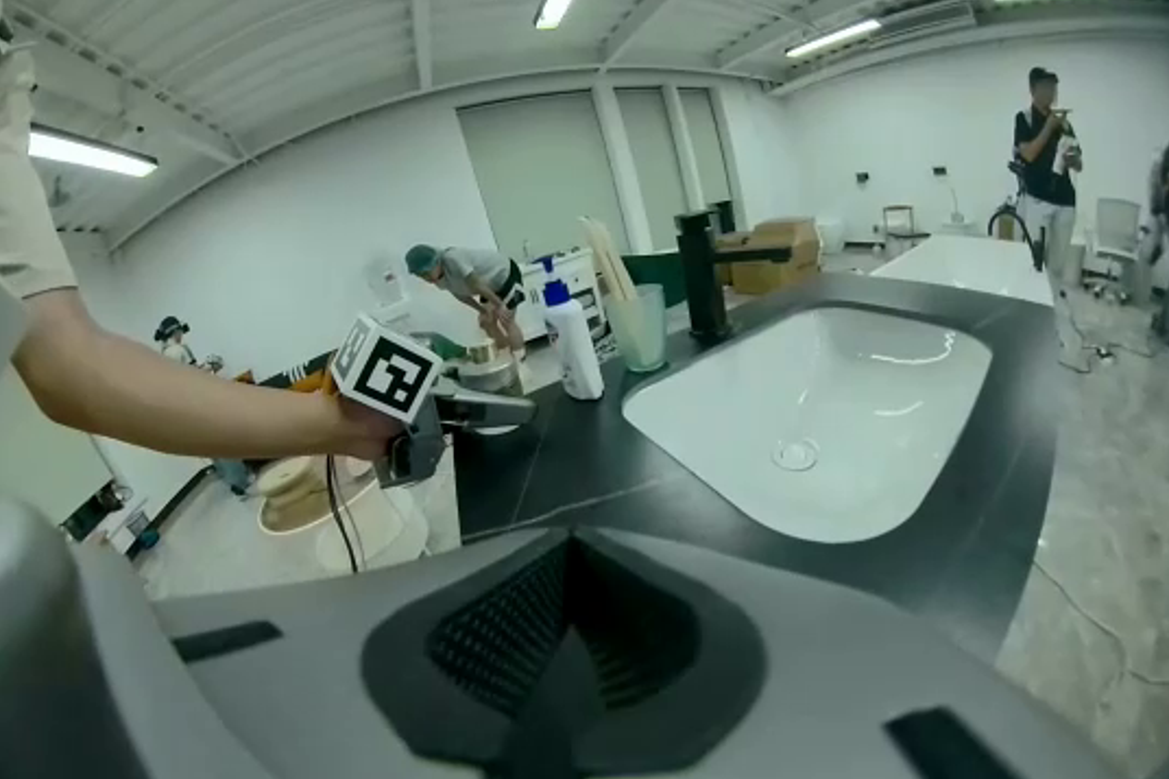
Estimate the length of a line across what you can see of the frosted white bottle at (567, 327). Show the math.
Actual span ≈ 13.9 cm
Endpoints: (554, 279), (587, 399)
Span in the image = √((587 - 554)² + (399 - 279)²) = 124 px
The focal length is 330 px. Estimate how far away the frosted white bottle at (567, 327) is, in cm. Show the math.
Distance from the camera = focal length × actual span / span in the image = 330 × 13.9 / 124 = 37.0 cm
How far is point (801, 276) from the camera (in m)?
2.702
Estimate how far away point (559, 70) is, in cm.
267.6
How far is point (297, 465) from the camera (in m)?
0.879
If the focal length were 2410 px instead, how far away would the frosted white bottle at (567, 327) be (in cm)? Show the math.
Distance from the camera = focal length × actual span / span in the image = 2410 × 13.9 / 124 = 270.2 cm
